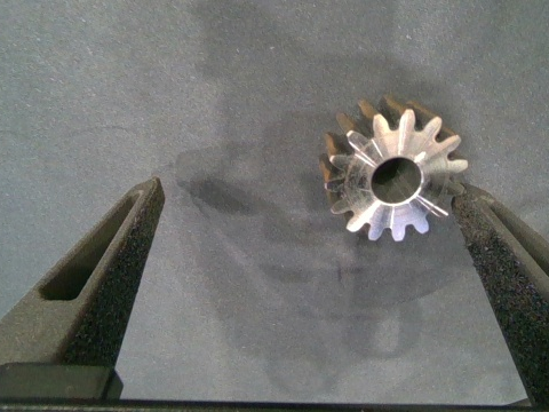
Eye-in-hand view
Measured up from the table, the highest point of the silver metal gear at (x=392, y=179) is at three centimetres.
